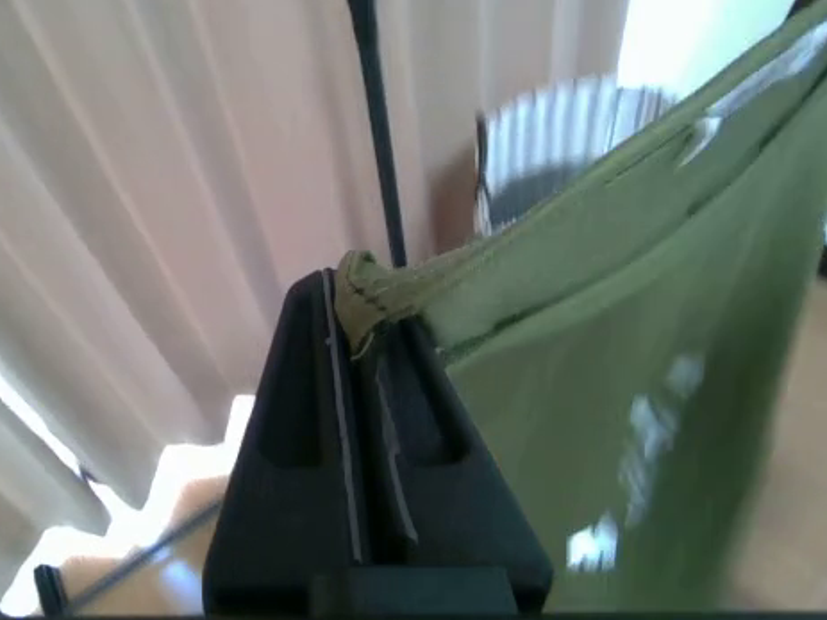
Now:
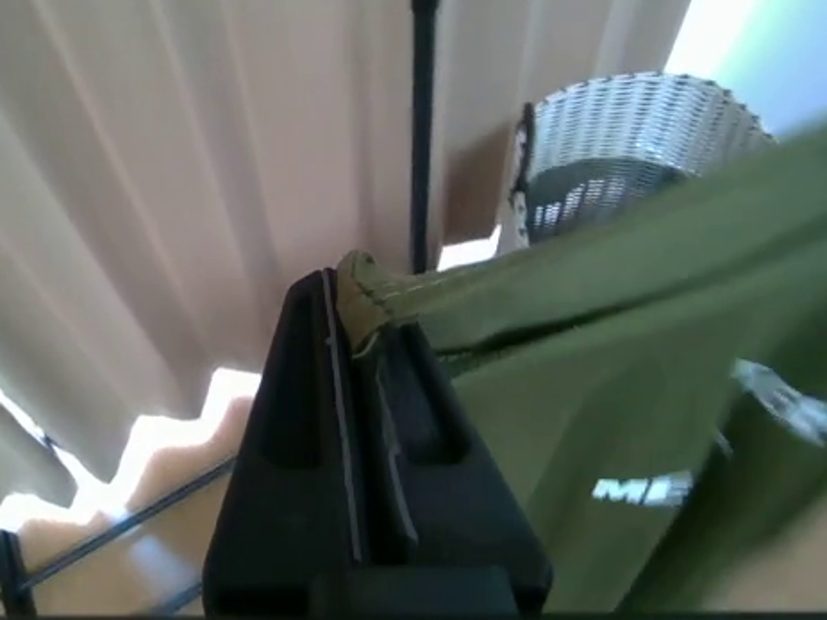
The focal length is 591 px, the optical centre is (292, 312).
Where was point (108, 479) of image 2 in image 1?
[139, 507]
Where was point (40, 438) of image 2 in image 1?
[75, 469]
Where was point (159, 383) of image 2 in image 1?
[182, 409]
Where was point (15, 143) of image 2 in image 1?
[39, 189]
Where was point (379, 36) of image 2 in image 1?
[344, 73]
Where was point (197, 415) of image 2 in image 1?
[219, 440]
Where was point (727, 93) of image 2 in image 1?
[664, 89]
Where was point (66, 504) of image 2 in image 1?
[101, 533]
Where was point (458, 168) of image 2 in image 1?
[437, 186]
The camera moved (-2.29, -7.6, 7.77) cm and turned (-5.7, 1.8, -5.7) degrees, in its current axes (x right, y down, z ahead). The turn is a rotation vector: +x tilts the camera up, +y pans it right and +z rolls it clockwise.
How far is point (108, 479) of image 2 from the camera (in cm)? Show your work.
Same point in image 1: (139, 507)
Lens distortion: small
Corrected for the turn = (139, 507) rotated by (5.7, -1.8, 5.7) degrees = (108, 429)
Parallax in y = 429 − 479 = -50 px
Pixels from centre = 429 − 312 = 117 px
Depth = (focal length × move down − pixels from centre × move ahead) ÷ parallax = (591 × (-7.6) − 117 × 7.77) ÷ (-50) = (-4491.6 − 909.09) ÷ (-50) = -5400.69 ÷ (-50) = 108.0 cm
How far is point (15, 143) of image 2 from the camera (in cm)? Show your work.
Same point in image 1: (39, 189)
Lens distortion: small
Corrected for the turn = (39, 189) rotated by (5.7, -1.8, 5.7) degrees = (26, 97)
Parallax in y = 97 − 143 = -46 px
Pixels from centre = 97 − 312 = -215 px
Depth = (focal length × move down − pixels from centre × move ahead) ÷ parallax = (591 × (-7.6) − (-215) × 7.77) ÷ (-46) = (-4491.6 − (-1670.55)) ÷ (-46) = -2821.05 ÷ (-46) = 61.3 cm
